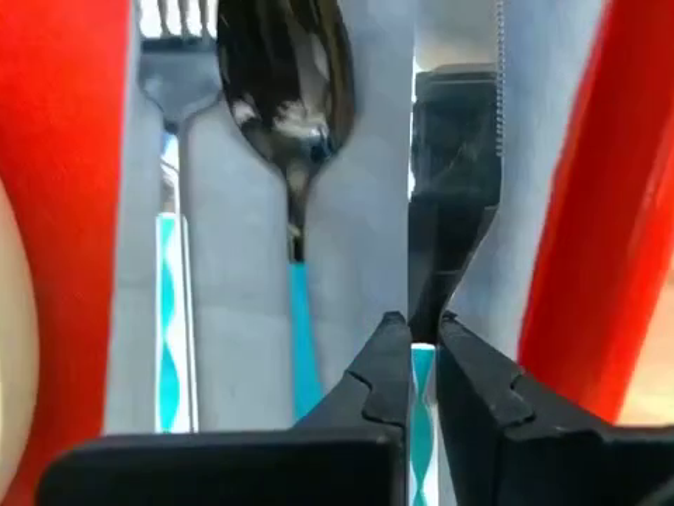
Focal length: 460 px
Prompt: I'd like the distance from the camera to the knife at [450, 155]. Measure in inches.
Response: That's 3.9 inches.

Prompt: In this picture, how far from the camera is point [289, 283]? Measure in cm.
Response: That's 13.3 centimetres.

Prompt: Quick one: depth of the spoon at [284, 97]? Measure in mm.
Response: The depth is 119 millimetres.

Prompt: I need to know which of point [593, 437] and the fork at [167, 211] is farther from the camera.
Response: The fork at [167, 211], by depth.

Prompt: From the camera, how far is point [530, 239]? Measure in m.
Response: I'd say 0.116 metres.

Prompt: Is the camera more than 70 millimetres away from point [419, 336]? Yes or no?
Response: Yes.

